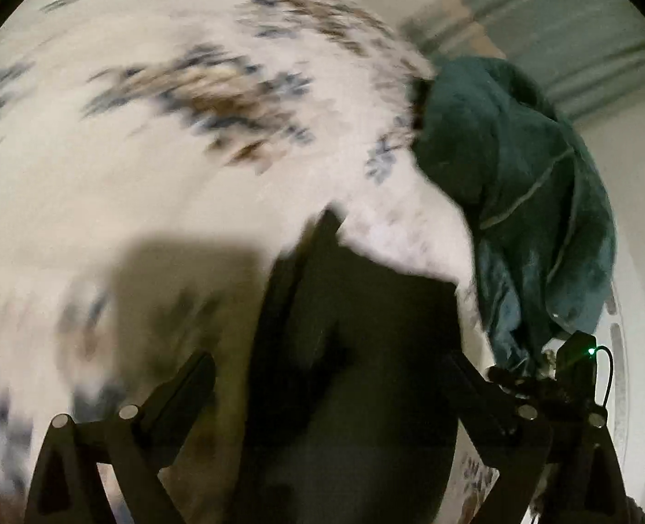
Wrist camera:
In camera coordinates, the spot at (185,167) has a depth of 20 cm.
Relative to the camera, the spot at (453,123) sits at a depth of 37 cm.
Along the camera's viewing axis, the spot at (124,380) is 13 cm out.
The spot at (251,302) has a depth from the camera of 20 cm.
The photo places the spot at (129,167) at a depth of 17 cm.
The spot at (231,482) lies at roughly 15 cm from the camera.
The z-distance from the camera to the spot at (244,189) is 23 cm.
